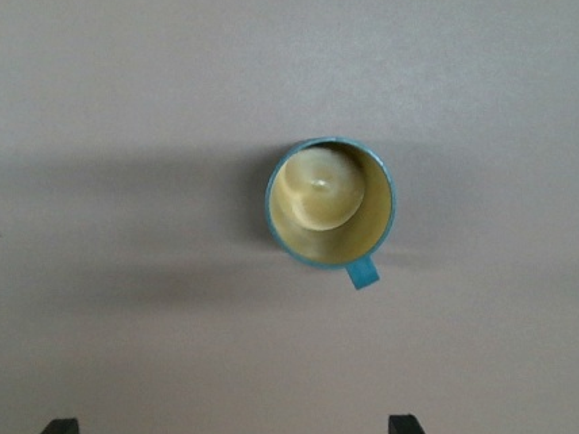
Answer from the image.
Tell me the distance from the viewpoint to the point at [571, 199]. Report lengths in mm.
Roughly 420 mm.
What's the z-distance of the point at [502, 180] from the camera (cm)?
Roughly 41.7 cm.
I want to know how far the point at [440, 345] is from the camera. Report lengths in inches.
Roughly 17.5 in.
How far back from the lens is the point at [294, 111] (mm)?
Roughly 406 mm.
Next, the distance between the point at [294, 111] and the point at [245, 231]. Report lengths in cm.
Roughly 10.3 cm.
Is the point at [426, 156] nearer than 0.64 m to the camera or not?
Yep.
